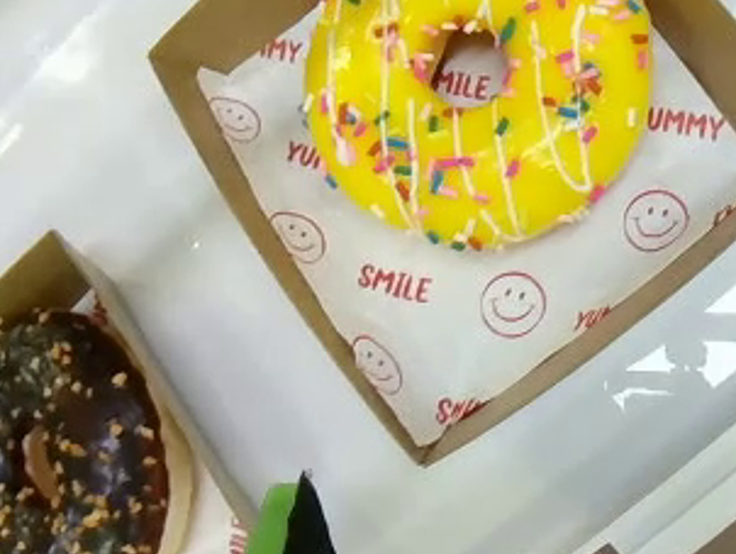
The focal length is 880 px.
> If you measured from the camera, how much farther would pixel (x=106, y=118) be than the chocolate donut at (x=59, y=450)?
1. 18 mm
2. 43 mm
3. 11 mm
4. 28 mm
2
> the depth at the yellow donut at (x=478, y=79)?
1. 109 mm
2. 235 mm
2
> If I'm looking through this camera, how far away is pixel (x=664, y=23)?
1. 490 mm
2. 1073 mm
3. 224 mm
3
